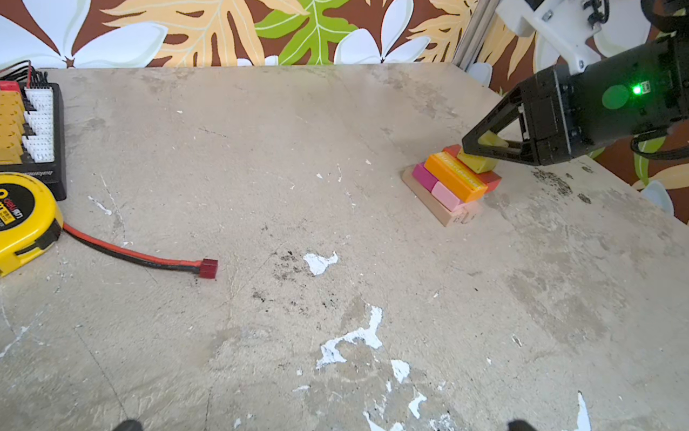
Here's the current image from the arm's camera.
Q: how far behind point (341,284), depth-wise, is the low tower at (453,182)? Give it in centimeters. Round it. Reply in plain English.
A: Estimated 8 cm.
Q: Given point (184,308) and point (162,372), return the one closer to the camera. Reply in plain English.
A: Point (162,372) is nearer the lens.
Q: If I'm looking through this camera, how far away is point (623,285)? Give it in centimeters. Round it. Reply in plain English.
A: The depth is 39 cm.
Q: what is distance of point (6,41) to the camera
Give it in centimeters. Round it. Reply in plain English.
A: 38 cm, roughly.
Q: Which would the camera see as farther away: point (498,374) or point (277,174)? Reply in plain English.
A: point (277,174)
Q: Compute the norm of the vector from the low tower at (453,182) to point (184,308). Give it in centimeters. Round it. Reply in plain English.
A: Looks like 26 cm.
Q: How far apart are point (162,372) and point (277,174) in real space, point to point? Give it in centimeters. Round it. Reply in plain English.
A: I get 20 cm.
